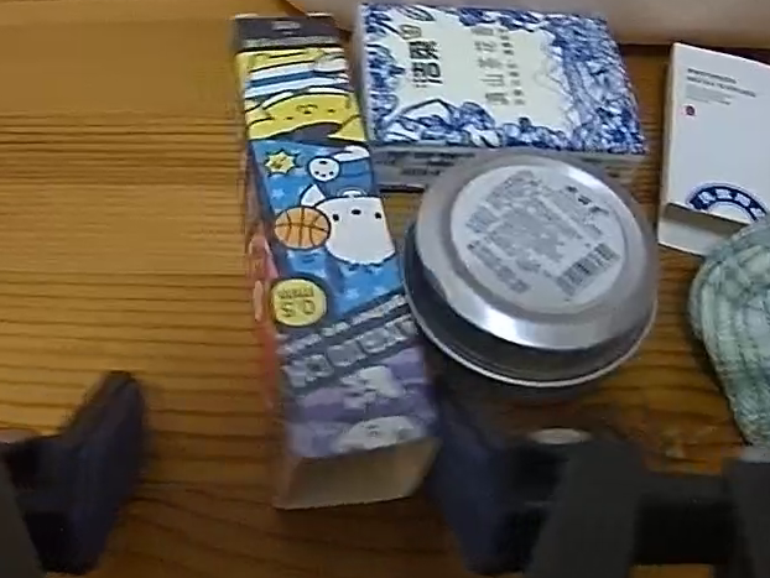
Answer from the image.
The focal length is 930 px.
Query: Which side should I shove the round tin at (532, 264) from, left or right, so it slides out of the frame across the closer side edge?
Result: Left
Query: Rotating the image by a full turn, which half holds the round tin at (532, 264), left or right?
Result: Right
